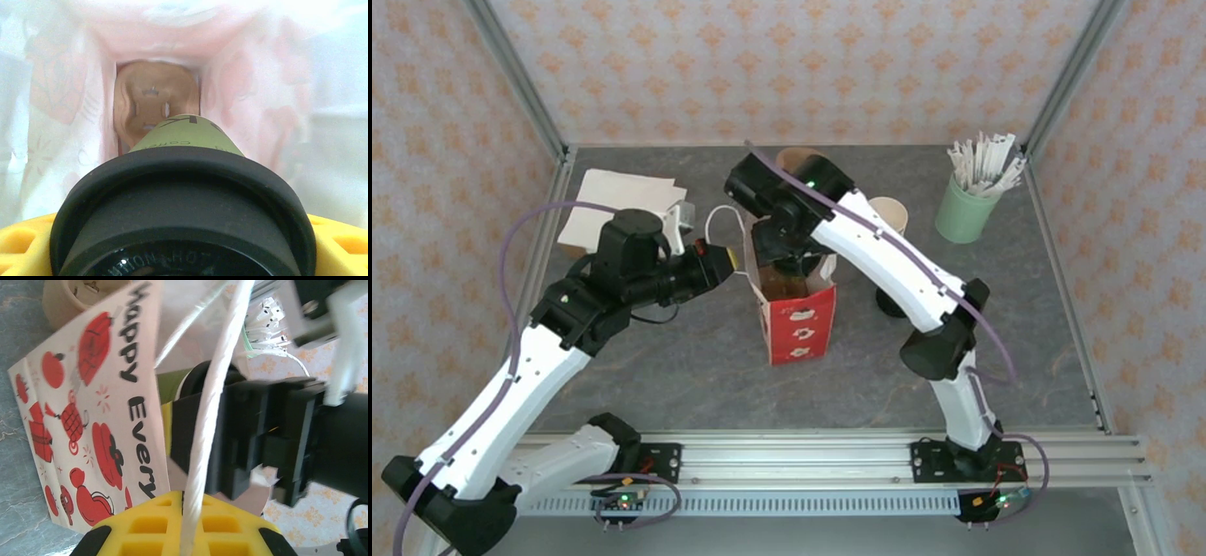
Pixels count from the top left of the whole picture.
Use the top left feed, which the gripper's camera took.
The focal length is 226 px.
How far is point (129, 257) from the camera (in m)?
0.057
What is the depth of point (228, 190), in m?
0.061
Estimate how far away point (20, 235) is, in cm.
6.7
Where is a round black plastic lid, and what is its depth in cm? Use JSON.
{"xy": [184, 218], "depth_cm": 5.1}
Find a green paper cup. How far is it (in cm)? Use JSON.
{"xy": [184, 141], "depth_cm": 8.7}
